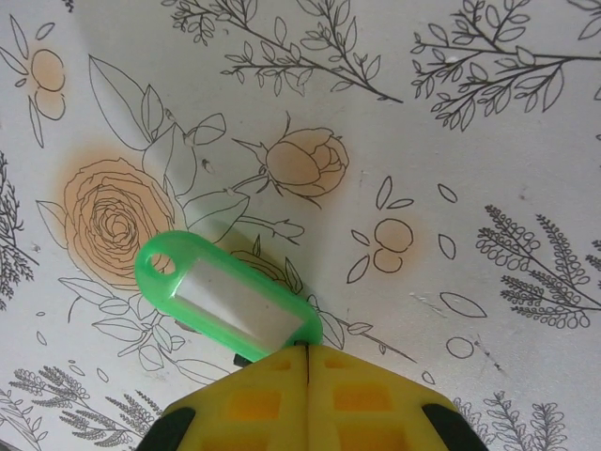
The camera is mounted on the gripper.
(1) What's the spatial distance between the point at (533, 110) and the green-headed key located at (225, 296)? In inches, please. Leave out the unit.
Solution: 3.1
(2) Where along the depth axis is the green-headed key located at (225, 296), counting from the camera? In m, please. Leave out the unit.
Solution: 0.090
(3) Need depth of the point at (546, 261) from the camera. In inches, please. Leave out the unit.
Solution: 3.1
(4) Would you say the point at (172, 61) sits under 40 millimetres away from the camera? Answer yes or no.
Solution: no
